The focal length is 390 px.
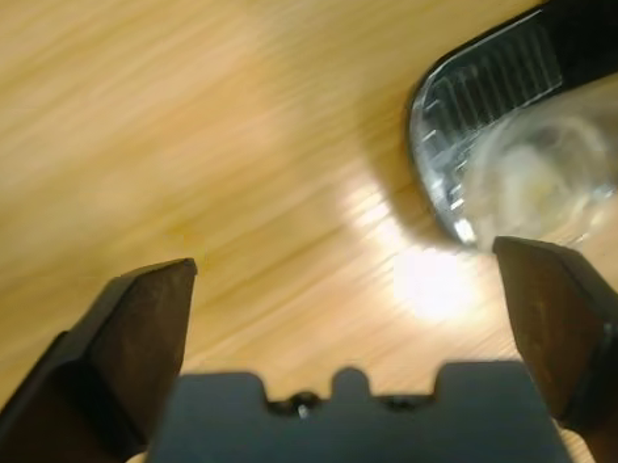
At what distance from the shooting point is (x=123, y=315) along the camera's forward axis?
84mm

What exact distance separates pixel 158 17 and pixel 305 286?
0.375 feet

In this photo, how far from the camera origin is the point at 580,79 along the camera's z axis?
0.508 ft

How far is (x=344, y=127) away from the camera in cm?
17.0

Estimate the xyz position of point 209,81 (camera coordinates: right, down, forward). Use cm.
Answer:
(-3.7, -5.6, 15.9)

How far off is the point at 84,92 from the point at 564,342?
169 mm

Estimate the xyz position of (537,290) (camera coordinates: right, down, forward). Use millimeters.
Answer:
(56, 14, 91)

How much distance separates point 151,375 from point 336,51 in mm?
140

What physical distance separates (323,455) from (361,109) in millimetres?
151

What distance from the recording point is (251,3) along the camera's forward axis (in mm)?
160

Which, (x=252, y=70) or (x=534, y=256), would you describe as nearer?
(x=534, y=256)

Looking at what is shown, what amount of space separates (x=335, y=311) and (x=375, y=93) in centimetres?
9.6

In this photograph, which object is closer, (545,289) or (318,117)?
(545,289)

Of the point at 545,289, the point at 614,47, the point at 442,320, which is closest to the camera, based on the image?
the point at 545,289

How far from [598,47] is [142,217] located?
18.1cm

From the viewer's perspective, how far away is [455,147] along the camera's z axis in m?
0.15

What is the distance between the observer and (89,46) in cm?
15.1

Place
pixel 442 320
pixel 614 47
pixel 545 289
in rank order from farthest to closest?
pixel 442 320
pixel 614 47
pixel 545 289

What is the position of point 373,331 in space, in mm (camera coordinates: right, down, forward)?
(30, 47, 179)

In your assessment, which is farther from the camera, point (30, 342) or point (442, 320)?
point (442, 320)

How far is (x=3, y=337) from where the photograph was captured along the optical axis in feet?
0.49

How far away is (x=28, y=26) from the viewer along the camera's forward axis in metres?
0.15

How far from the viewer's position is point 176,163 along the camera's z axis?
0.520ft
